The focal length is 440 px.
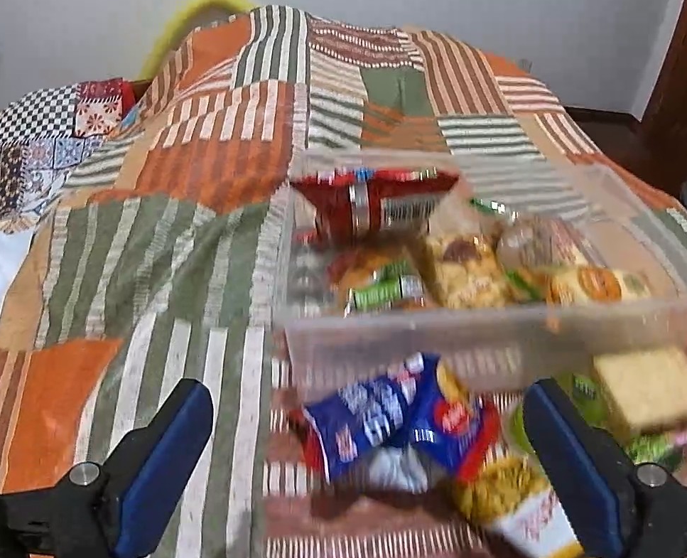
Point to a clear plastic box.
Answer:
[509, 335]

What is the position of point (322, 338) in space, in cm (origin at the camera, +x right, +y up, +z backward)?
(-0.9, -2.6, -19.3)

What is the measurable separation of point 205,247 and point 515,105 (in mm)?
533

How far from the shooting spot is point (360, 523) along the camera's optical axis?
18.1 cm

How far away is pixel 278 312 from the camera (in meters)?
0.186

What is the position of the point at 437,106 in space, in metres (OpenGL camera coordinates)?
(0.138, 0.255, -0.602)

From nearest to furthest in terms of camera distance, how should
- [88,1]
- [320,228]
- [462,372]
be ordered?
[462,372]
[320,228]
[88,1]

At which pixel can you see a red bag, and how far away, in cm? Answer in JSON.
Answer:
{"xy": [374, 205], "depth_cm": 24.1}

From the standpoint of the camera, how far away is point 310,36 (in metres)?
0.599

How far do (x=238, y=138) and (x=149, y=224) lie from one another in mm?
199

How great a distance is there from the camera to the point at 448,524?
0.179 metres

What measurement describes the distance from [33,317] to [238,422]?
0.205 m

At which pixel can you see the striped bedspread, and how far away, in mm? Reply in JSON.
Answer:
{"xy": [141, 246], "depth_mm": 292}

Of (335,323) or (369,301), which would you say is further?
(369,301)

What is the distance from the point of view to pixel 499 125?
1.864 feet

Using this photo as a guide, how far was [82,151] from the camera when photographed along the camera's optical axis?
2.451ft

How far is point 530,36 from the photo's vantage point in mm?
1519

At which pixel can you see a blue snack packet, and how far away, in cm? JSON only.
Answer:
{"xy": [391, 421], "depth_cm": 16.4}

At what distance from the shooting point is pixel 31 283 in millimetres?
301

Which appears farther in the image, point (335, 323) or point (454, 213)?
point (454, 213)

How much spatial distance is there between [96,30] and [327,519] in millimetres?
1574
